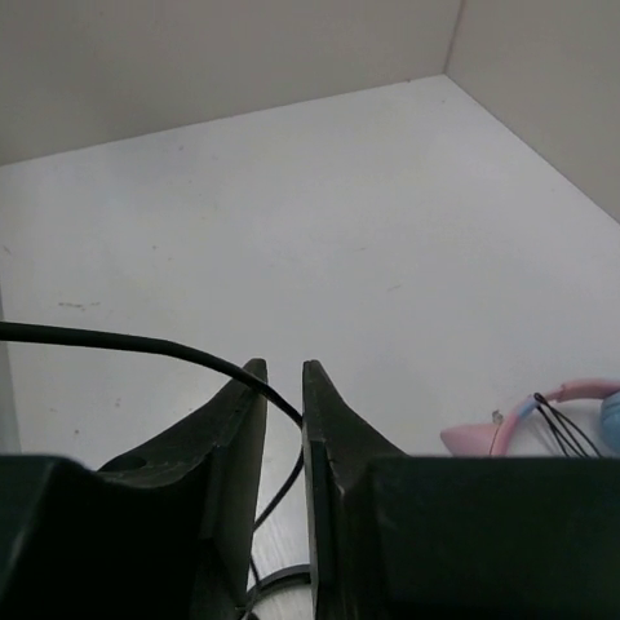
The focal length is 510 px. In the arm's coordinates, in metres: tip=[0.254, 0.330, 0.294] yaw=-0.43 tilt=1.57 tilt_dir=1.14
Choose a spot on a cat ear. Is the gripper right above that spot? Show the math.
Cat ear: at (470, 439)
Going straight down, the gripper lands at: (284, 574)
Offset right in the picture ≈ 0.151 m
Offset up in the picture ≈ 0.105 m
Picture right, in the arm's axes = (cos(yaw), sin(yaw)) = (cos(-0.43), sin(-0.43)) = (0.909, -0.417)
Picture up, in the arm's axes = (-sin(yaw), cos(yaw)) = (0.417, 0.909)
Move = offset right × picture right + offset up × picture up = 0.151 × (0.909, -0.417) + 0.105 × (0.417, 0.909) = (0.181, 0.032) m
Goal = tip + move = (0.254, 0.330) + (0.181, 0.032) = (0.435, 0.362) m
Length of the move = √(0.181² + 0.032²) = 0.184 m
Lined up (within 0.02 m)? 0.184 ≥ 0.02, so no
